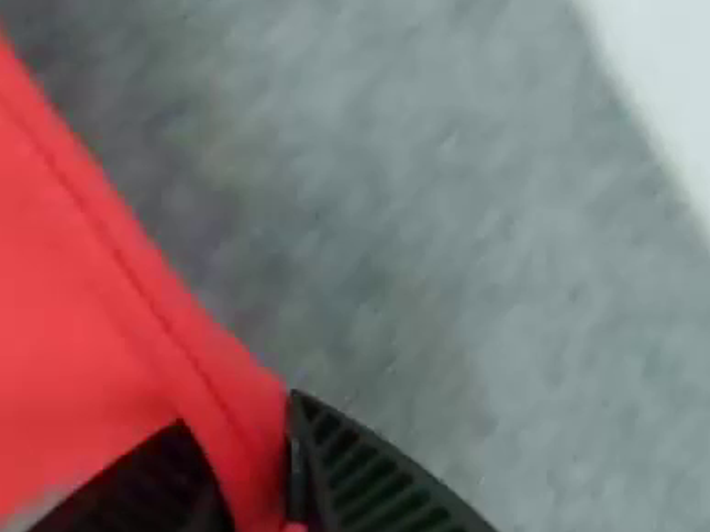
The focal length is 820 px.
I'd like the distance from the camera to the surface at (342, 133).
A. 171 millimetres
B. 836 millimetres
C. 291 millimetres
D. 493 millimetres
C
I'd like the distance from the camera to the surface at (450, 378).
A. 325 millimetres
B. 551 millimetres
A
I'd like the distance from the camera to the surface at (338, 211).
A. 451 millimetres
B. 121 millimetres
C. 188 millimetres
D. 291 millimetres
D
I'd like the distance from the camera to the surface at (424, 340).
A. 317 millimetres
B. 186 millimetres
A
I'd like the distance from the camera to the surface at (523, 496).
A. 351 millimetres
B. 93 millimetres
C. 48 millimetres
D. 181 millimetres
A
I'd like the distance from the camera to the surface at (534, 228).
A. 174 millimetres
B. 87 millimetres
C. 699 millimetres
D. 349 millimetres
D
